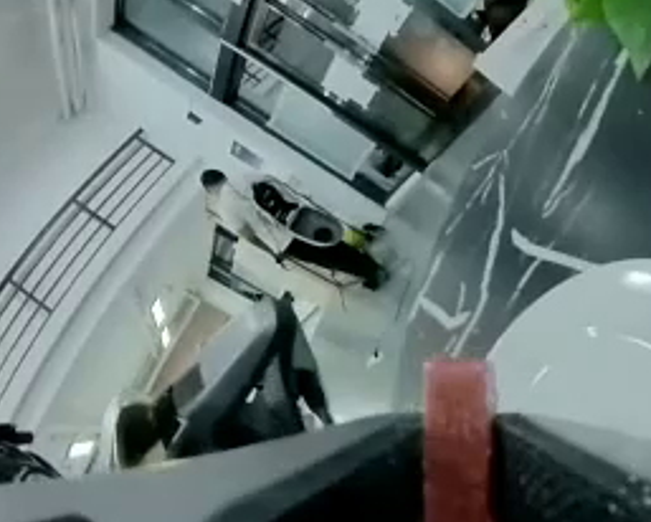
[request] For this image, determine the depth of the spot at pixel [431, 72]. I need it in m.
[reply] 3.347 m
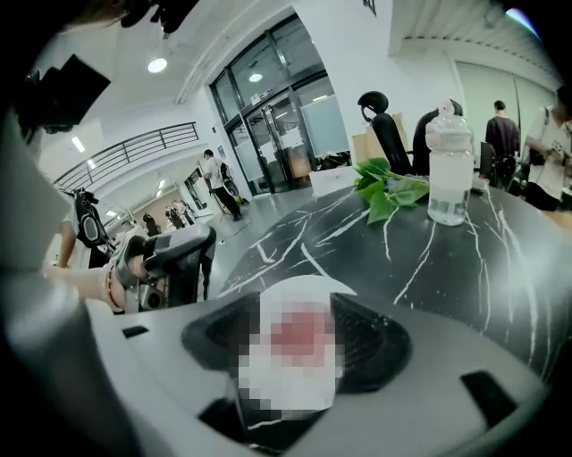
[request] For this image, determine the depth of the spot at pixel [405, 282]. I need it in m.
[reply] 0.131 m
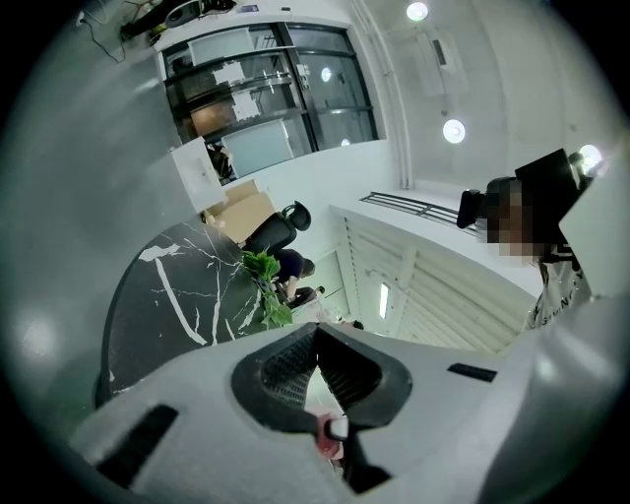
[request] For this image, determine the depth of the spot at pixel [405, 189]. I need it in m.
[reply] 3.759 m
